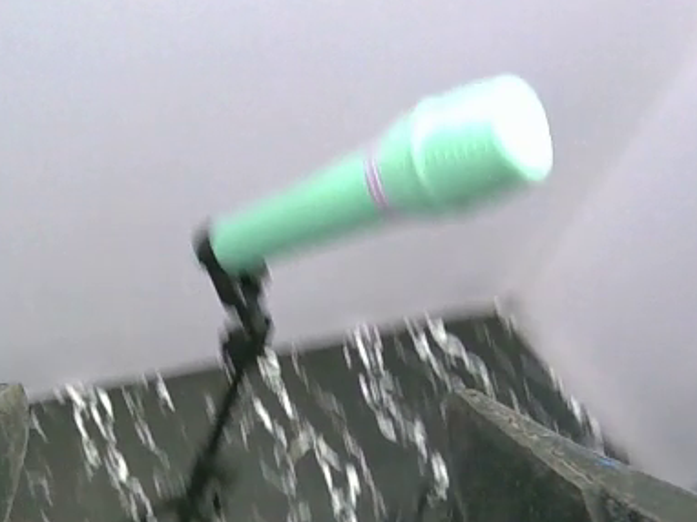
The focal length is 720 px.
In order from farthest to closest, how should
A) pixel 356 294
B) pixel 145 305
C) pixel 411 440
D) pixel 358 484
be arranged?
1. pixel 356 294
2. pixel 411 440
3. pixel 358 484
4. pixel 145 305

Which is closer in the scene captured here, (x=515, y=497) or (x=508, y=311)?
(x=515, y=497)

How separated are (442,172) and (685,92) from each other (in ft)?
2.21

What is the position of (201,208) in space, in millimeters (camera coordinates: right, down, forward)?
(-135, -48, 653)

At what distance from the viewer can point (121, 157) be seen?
1.870 ft

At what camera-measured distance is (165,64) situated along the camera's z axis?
0.54 meters

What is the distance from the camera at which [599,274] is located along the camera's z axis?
0.96 metres

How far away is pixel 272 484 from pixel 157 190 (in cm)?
32.0

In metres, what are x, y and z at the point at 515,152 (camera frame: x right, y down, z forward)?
(0.061, -0.040, 0.280)

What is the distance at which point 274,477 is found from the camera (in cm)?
72.1

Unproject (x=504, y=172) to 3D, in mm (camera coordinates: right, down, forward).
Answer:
(57, -33, 282)

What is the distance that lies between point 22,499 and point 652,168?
0.78m

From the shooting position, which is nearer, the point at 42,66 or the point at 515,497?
the point at 515,497

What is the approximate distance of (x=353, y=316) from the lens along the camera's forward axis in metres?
0.90

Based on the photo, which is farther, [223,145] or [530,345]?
[530,345]

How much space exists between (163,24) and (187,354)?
386 mm

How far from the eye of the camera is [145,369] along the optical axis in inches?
29.91

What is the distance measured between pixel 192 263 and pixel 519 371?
0.49 meters

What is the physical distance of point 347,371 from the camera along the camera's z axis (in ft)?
2.84

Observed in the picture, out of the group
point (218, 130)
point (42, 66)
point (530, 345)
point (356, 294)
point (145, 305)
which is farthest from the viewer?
point (530, 345)

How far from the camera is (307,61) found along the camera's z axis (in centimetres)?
60.6

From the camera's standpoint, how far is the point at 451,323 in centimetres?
99.7

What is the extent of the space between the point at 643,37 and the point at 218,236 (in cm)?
58.9
